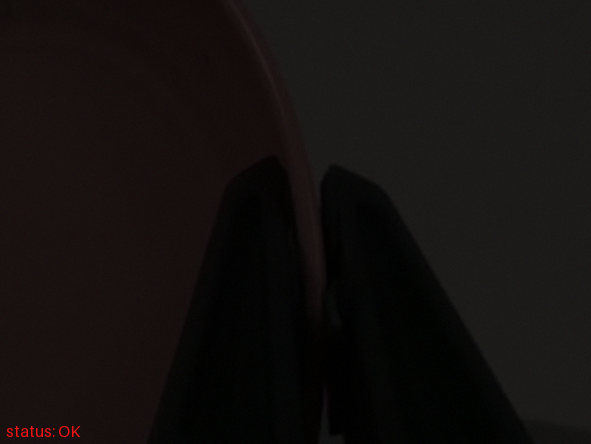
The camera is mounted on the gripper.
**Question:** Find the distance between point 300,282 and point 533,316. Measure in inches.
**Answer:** About 9.8 inches

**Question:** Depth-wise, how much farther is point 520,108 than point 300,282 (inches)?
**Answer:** About 15.2 inches

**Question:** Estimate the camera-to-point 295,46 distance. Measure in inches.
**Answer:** About 22.5 inches

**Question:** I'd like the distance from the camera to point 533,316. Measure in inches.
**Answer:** About 13.1 inches

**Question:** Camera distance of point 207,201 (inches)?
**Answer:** About 5.2 inches

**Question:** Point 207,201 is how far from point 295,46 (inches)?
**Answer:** About 17.9 inches

